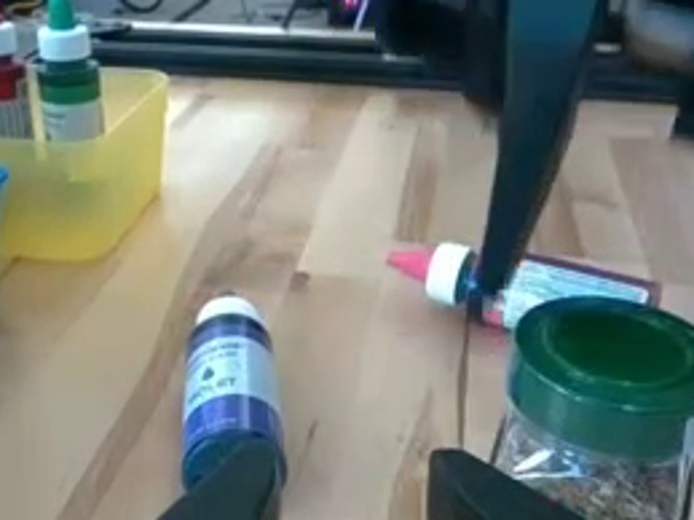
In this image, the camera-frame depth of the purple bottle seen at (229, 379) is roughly 301mm.
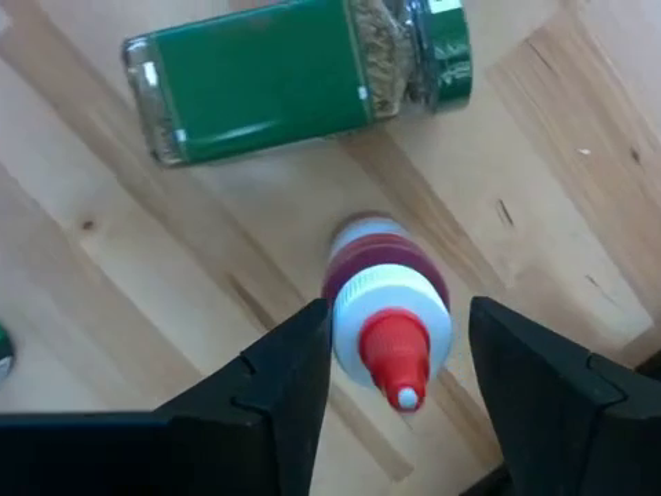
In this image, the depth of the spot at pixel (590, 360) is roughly 68mm.
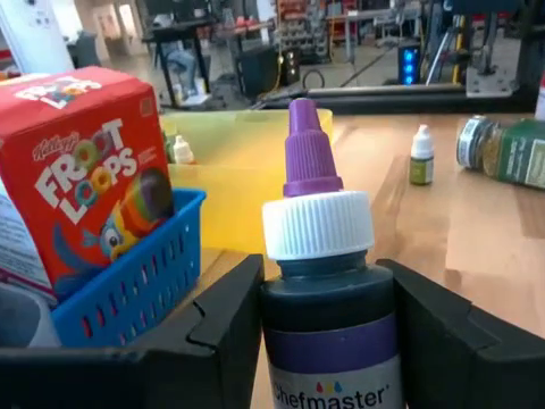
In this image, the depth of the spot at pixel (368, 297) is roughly 78mm.
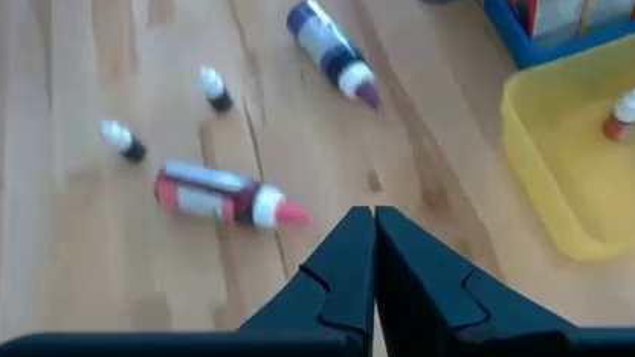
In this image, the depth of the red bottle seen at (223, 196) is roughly 358mm.
